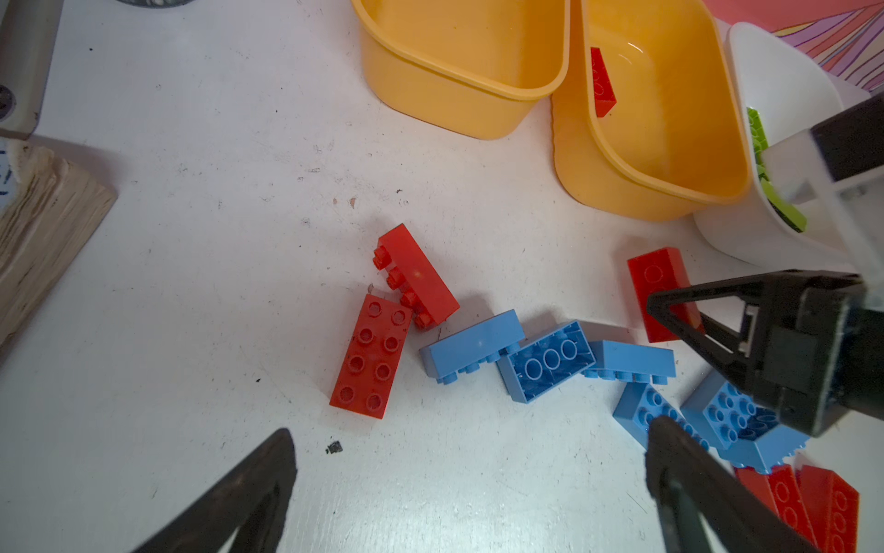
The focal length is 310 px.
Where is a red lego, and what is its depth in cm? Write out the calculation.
Location: (360, 394)
Edges: (348, 348), (397, 365)
Apparent size = √((397 - 348)² + (365 - 348)²) = 52 px
Real size ≈ 3.1 cm
Depth = focal length × real size / apparent size = 310 × 3.1 / 52 = 18.5 cm
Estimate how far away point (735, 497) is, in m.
0.060
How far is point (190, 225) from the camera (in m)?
0.196
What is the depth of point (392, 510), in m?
0.185
